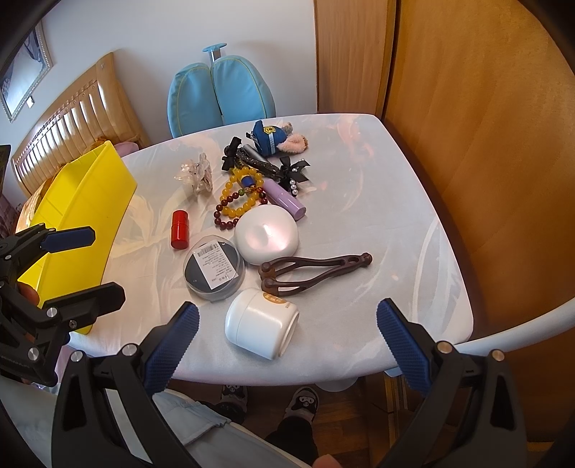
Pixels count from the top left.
As seen in the photo, which lies farther from the camera: the point at (165, 92) or the white jar at (261, 324)?
point at (165, 92)
Checking: how far is the brown wooden massager at (313, 270) from the point at (120, 203) (millimeters)? Leave out the unit.
370
What is the distance between the camera and the blue chair at (221, 94) (millimeters)? Leave out the unit.
699
The point at (193, 234) further away than the brown wooden massager at (313, 270)?
Yes.
How far does the camera sit from the point at (329, 323) (millimeters)? Leave out the unit.
223
